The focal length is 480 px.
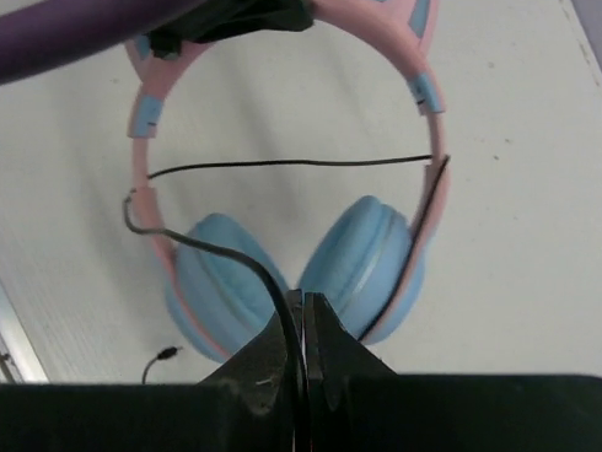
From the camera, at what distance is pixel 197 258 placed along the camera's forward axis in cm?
26.8

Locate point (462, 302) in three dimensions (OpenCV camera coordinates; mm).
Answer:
(170, 81, 507)

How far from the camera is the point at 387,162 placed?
1.620 feet

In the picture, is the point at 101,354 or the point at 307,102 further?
the point at 307,102

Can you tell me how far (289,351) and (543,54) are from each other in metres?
0.61

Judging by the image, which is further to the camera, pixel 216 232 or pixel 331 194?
pixel 331 194

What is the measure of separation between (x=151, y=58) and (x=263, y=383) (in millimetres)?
239

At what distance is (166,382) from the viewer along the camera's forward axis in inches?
16.16

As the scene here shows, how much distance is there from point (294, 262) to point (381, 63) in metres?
0.23

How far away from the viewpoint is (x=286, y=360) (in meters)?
0.09

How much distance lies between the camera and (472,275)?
0.51 m

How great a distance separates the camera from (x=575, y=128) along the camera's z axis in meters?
0.58

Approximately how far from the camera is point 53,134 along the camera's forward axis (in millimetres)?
400

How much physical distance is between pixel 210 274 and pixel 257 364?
0.592 feet

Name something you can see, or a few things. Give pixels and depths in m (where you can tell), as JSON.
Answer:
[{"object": "thin black cable", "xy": [286, 162]}, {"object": "ear cups", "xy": [365, 253], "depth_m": 0.265}]

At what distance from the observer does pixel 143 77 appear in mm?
273

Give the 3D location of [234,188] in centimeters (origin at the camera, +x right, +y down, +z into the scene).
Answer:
(-6.1, -3.4, 44.3)

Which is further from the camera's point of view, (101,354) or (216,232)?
(101,354)
